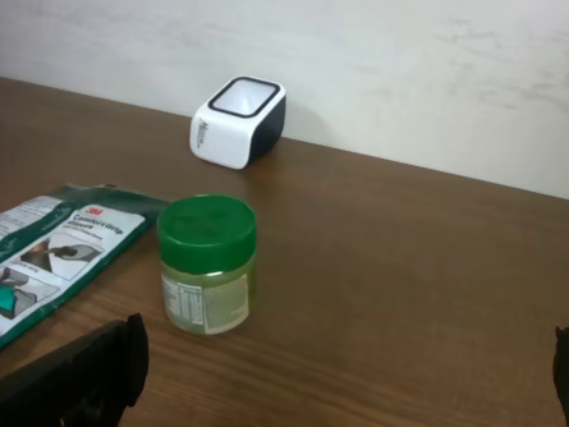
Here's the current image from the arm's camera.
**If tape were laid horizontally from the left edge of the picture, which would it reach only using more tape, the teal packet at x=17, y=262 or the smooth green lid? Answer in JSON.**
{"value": "the smooth green lid"}

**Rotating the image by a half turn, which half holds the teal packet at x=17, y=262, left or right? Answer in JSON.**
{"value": "right"}

